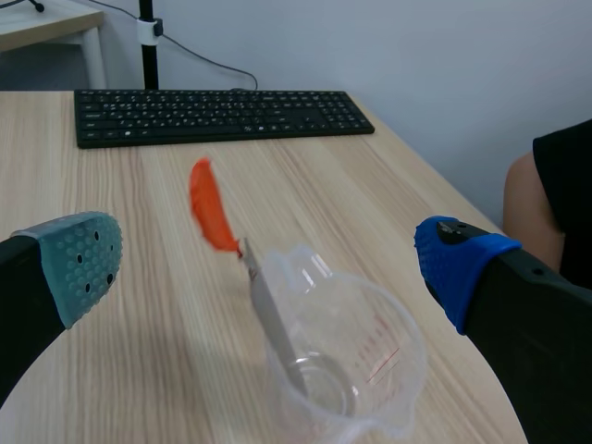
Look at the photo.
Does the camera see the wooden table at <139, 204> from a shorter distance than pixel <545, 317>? No
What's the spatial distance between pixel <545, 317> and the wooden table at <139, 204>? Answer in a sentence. distance from pixel <545, 317> to the wooden table at <139, 204> is roughly 365 millimeters
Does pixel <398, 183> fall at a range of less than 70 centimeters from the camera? Yes
